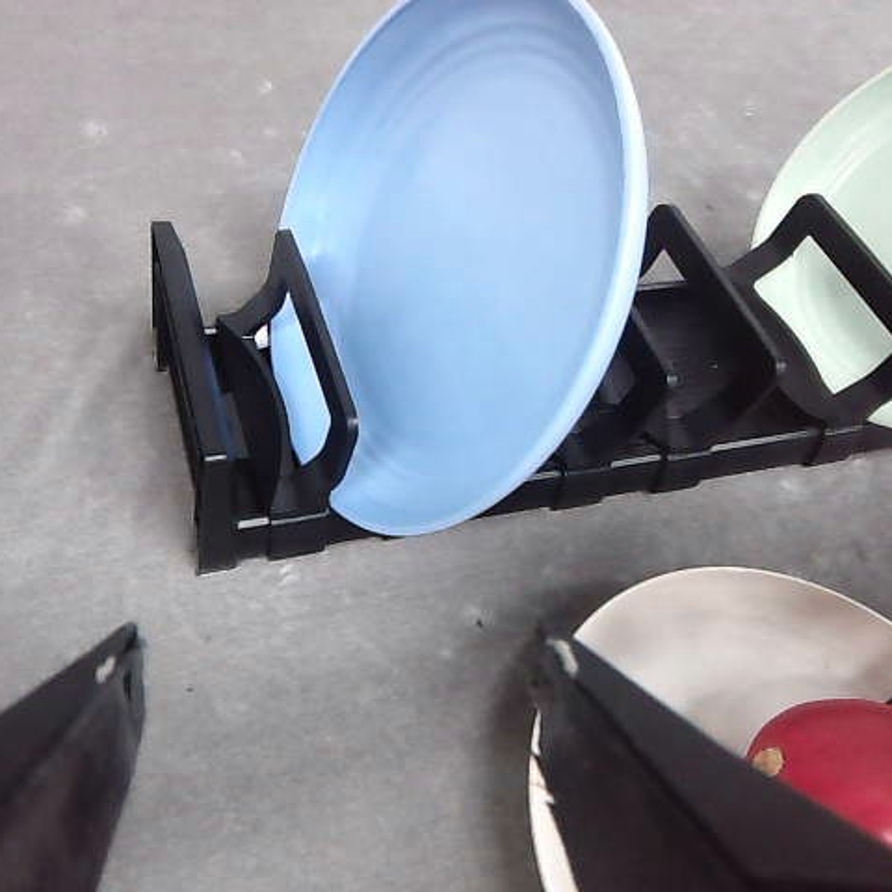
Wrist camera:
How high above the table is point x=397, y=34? 14.0 cm
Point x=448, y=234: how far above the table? 9.9 cm
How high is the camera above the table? 31.2 cm
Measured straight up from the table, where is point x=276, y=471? 2.5 cm
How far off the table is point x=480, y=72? 14.6 cm
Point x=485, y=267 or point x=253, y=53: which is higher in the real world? point x=485, y=267
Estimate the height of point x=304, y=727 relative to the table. 0.0 cm
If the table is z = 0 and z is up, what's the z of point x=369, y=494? 3.1 cm
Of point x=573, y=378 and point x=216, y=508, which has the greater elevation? point x=573, y=378
